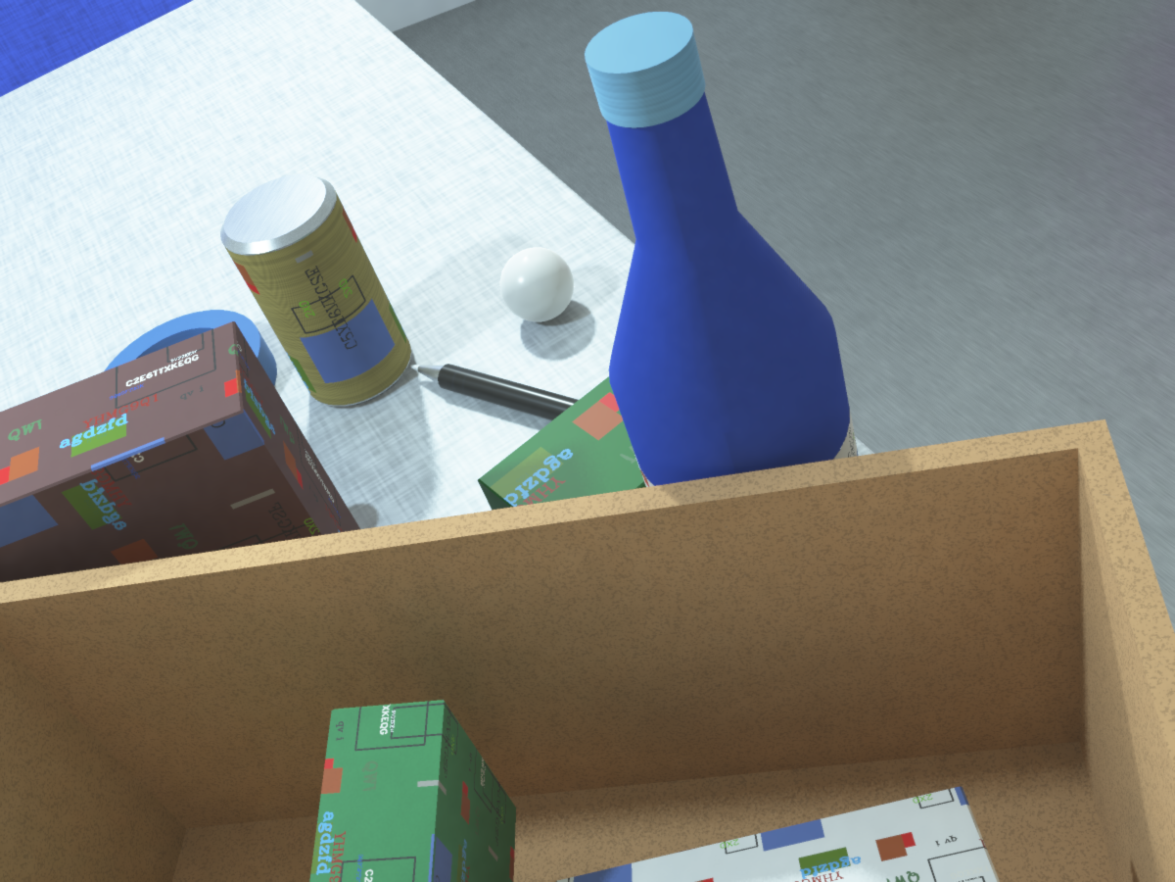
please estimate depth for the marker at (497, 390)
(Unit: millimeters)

I'd estimate 716 millimeters.

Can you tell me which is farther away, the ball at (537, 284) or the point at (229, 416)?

The ball at (537, 284) is deeper.

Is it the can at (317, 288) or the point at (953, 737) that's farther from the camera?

The can at (317, 288) is further.

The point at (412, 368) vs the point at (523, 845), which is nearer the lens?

The point at (523, 845) is nearer the lens.

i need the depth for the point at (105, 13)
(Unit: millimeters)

It's 1208 millimeters away.

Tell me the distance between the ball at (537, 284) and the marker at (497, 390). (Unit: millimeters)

67 millimeters or so.

